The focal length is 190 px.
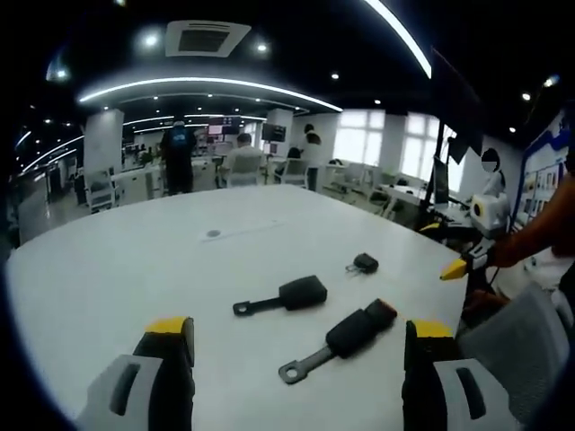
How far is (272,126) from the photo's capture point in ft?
10.214

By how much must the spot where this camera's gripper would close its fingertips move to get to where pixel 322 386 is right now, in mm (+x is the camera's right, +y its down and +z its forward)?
(28, 133, 55)

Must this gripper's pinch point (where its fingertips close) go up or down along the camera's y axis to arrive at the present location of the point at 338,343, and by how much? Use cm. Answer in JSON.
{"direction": "down", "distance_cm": 9.3}

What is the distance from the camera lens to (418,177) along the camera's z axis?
129.60 inches

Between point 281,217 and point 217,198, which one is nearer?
point 281,217

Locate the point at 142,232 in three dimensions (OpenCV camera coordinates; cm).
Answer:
(-47.8, 0.9, 44.7)

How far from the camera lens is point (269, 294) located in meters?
0.318

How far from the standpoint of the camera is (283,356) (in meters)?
0.210

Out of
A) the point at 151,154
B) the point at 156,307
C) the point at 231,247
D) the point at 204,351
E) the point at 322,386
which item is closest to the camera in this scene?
the point at 322,386

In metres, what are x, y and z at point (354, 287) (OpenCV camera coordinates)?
(0.116, 0.117, 0.355)

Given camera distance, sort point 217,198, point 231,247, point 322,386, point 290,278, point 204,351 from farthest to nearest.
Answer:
point 217,198, point 231,247, point 290,278, point 204,351, point 322,386

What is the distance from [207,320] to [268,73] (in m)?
4.413

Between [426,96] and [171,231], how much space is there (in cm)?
431.5

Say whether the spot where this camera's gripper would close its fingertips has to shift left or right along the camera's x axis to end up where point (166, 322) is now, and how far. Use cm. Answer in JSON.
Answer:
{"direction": "left", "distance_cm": 7.1}

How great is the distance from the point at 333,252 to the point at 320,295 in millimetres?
184

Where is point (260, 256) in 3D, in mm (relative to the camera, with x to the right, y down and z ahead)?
(-81, 62, 427)

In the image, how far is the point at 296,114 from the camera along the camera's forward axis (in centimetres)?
519.6

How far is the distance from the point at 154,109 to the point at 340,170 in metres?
5.515

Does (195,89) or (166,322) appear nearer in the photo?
(166,322)

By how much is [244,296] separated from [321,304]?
13.3 centimetres

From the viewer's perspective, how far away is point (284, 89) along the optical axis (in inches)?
139.81

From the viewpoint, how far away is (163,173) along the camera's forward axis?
79.98 inches

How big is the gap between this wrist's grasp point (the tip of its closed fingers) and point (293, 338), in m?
0.158

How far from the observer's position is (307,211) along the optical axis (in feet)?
2.449

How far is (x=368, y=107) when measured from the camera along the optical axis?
3752mm

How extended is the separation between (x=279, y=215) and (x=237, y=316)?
0.462 meters

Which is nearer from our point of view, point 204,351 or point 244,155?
point 204,351
